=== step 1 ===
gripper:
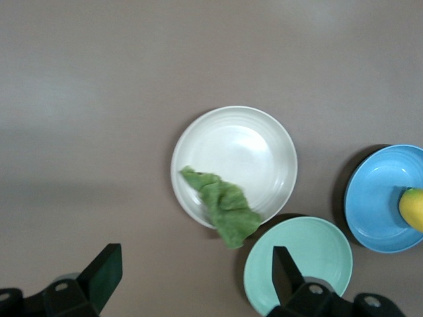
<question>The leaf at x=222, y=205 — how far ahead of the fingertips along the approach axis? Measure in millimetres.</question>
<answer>Approximately 244 mm</answer>
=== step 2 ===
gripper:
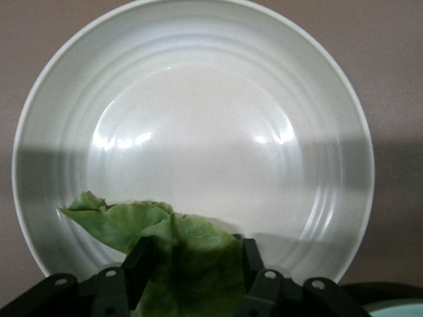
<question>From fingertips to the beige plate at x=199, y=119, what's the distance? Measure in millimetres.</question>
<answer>Approximately 88 mm</answer>
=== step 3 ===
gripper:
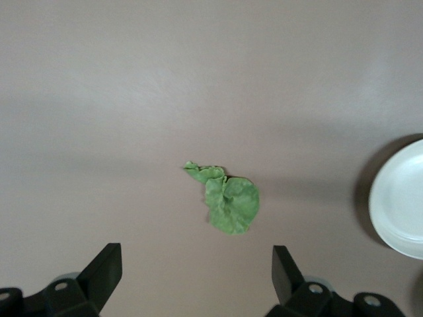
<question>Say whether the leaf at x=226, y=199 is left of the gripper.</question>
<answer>No</answer>
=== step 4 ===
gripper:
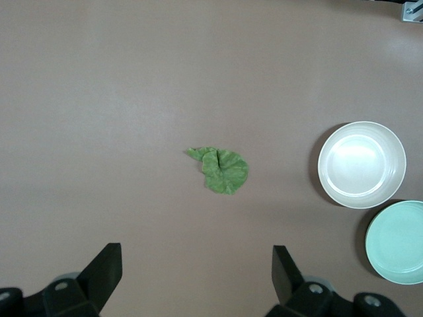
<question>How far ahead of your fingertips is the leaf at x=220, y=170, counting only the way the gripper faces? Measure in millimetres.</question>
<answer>Approximately 421 mm</answer>
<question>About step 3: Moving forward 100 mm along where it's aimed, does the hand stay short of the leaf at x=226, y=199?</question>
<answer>Yes</answer>
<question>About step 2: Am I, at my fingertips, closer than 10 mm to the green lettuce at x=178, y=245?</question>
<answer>No</answer>
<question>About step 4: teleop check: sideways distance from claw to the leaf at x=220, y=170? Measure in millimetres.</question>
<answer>25 mm right</answer>
